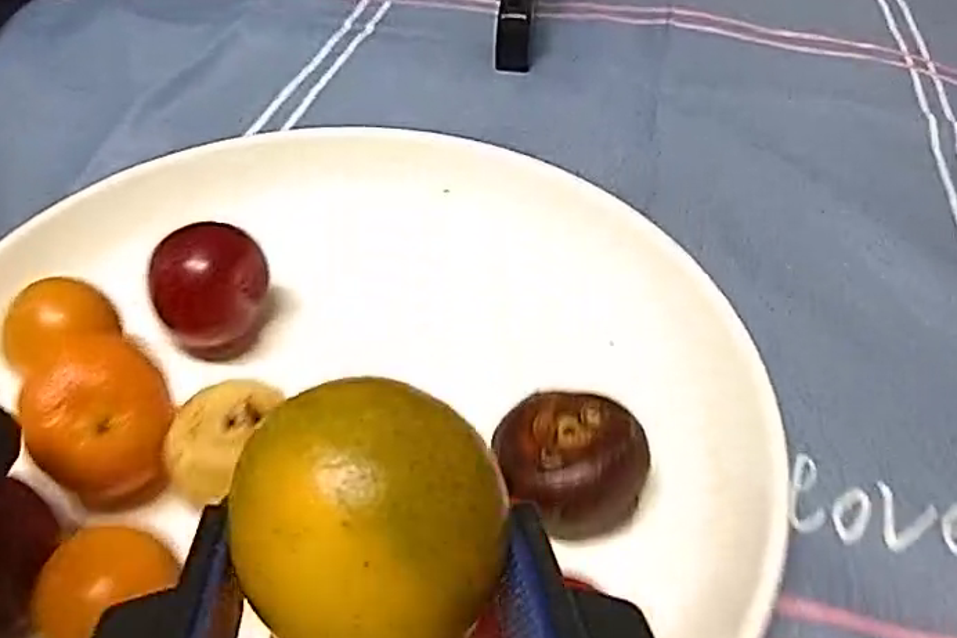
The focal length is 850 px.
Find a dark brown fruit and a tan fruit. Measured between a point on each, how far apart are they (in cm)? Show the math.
Dark brown fruit: pixel (567, 450), depth: about 20.7 cm
Tan fruit: pixel (215, 425), depth: about 20.4 cm
Difference in the image plane: about 8.7 cm
Depth difference = 20.7 - 20.4 = 0.3 cm
Total distance = sqrt(difference in the image plane^2 + depth difference^2) = sqrt(8.7^2 + 0.3^2) = 8.7 cm
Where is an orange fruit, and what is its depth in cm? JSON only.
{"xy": [114, 562], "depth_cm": 17.5}
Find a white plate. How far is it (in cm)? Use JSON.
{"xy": [459, 269], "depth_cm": 28.5}
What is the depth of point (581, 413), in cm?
21.6
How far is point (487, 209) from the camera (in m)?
0.291
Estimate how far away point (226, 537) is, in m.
0.109
